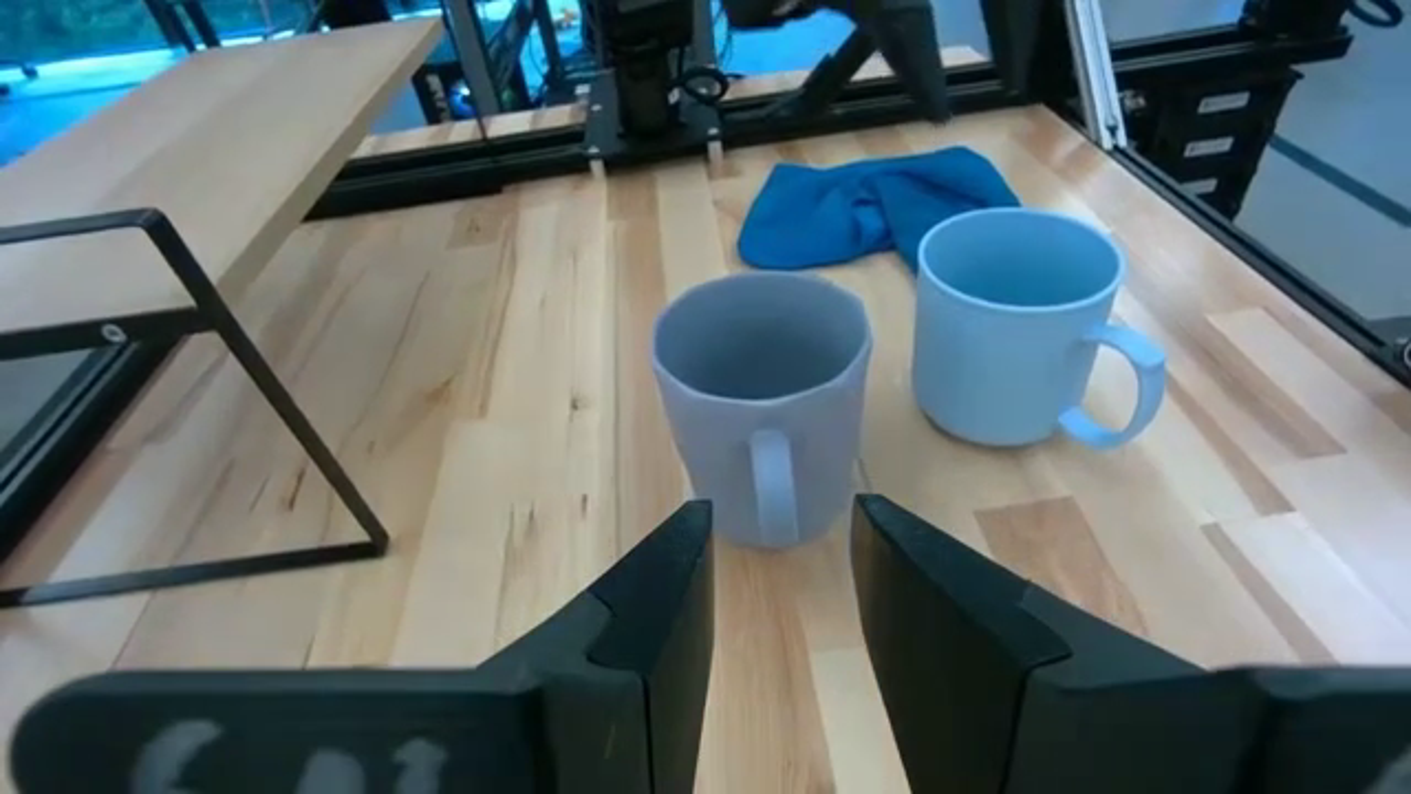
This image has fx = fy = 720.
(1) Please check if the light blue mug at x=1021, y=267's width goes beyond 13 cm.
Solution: Nope.
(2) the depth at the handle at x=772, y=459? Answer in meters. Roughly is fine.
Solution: The handle at x=772, y=459 sits about 0.25 m away.
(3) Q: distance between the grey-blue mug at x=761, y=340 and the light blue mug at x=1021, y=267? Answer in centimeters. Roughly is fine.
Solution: My estimate is 14 cm.
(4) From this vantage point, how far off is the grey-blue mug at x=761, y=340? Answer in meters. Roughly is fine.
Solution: That's 0.33 m.
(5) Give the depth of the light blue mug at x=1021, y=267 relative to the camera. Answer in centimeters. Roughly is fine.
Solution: 35 cm from the camera.
